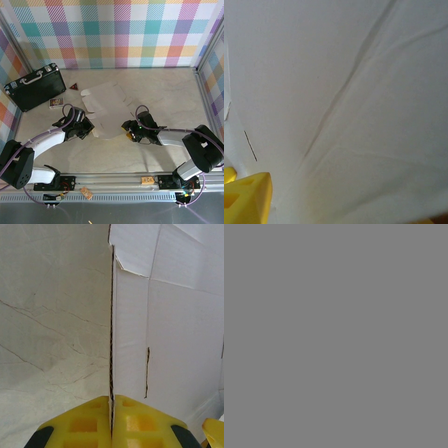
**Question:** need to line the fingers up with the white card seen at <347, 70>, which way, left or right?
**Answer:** right

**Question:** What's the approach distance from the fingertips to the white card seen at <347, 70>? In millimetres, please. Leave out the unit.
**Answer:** 23

